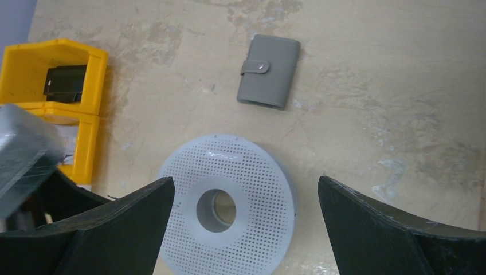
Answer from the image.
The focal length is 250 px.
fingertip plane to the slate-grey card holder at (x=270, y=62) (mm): 257
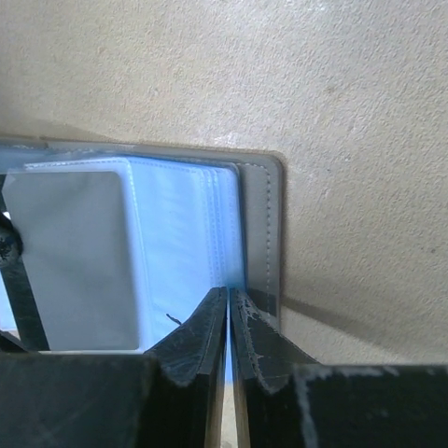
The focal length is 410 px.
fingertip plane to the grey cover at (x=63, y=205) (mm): 33
